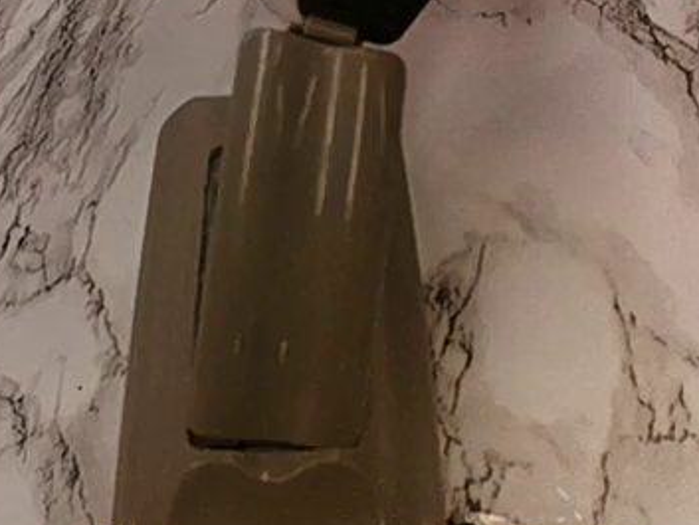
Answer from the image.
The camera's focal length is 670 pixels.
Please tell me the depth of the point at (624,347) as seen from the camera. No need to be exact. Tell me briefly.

Along the camera's viewing axis, the point at (624,347) is 11 cm out.

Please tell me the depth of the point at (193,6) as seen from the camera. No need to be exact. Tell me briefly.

Along the camera's viewing axis, the point at (193,6) is 19 cm out.

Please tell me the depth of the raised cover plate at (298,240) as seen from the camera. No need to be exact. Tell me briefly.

Along the camera's viewing axis, the raised cover plate at (298,240) is 9 cm out.

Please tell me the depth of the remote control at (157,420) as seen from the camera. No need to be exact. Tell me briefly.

Along the camera's viewing axis, the remote control at (157,420) is 9 cm out.

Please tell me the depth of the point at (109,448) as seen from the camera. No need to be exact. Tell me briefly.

Along the camera's viewing axis, the point at (109,448) is 13 cm out.

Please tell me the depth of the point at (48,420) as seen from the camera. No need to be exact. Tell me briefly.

Along the camera's viewing axis, the point at (48,420) is 14 cm out.

